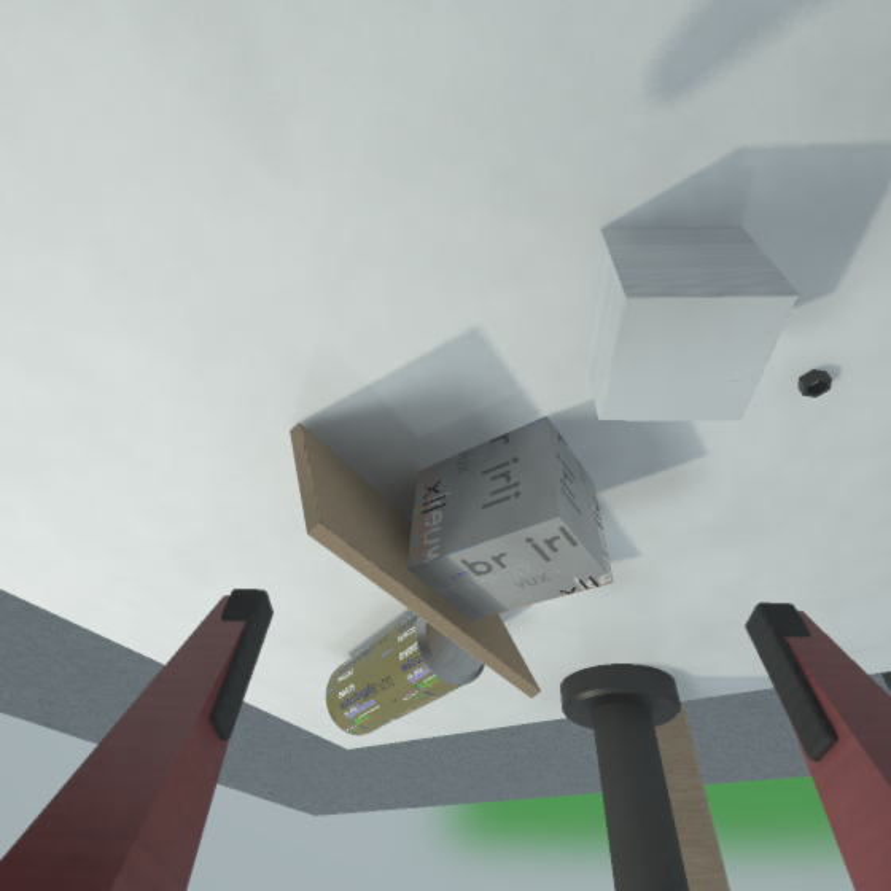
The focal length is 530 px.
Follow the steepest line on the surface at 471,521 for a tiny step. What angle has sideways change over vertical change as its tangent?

0 deg.

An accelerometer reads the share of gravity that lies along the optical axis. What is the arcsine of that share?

45 deg.

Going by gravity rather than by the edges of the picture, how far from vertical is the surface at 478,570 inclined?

90 deg.

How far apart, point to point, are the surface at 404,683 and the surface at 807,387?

26.1 centimeters.

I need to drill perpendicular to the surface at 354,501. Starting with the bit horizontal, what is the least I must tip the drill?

27 deg.

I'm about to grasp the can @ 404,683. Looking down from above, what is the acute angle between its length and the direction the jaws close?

55 deg.

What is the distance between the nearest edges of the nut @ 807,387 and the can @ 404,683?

22.1 centimeters.

